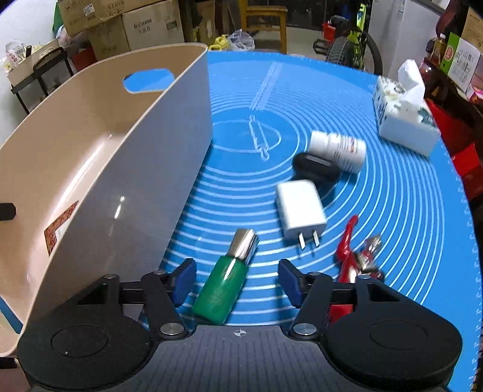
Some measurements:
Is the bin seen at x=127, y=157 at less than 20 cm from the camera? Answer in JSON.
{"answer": true}

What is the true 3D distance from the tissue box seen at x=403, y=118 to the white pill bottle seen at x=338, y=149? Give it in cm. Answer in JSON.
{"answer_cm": 12.9}

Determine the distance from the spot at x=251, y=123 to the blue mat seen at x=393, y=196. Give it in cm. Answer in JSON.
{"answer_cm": 19.8}

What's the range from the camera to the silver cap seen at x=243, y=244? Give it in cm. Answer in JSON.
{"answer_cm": 15.5}

